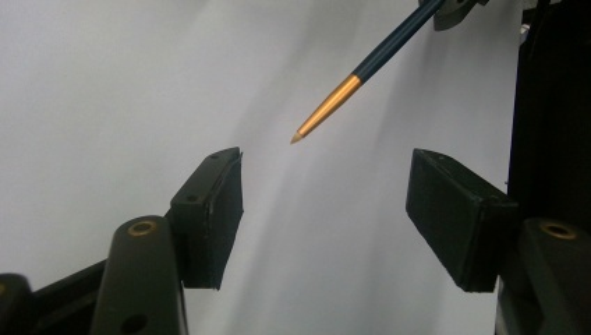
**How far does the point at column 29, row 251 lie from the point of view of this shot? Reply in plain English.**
The depth is 15.7 cm.

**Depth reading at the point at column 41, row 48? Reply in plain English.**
It's about 18.8 cm away.

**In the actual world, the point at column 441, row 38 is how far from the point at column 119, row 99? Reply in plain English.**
About 24.0 cm, straight-line.

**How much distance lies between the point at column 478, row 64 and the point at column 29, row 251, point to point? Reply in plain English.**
32.2 cm

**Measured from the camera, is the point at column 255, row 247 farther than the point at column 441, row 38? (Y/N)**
N

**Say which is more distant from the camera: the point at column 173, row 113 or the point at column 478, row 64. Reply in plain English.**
It's the point at column 478, row 64.

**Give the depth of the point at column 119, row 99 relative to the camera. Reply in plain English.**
Maybe 18.7 cm.

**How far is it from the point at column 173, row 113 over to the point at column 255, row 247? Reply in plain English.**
My estimate is 9.8 cm.

